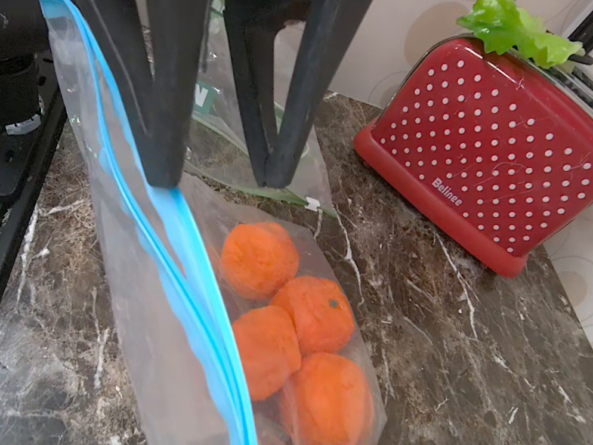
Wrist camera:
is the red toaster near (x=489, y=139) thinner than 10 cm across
no
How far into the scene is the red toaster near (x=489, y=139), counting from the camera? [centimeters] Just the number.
45.9
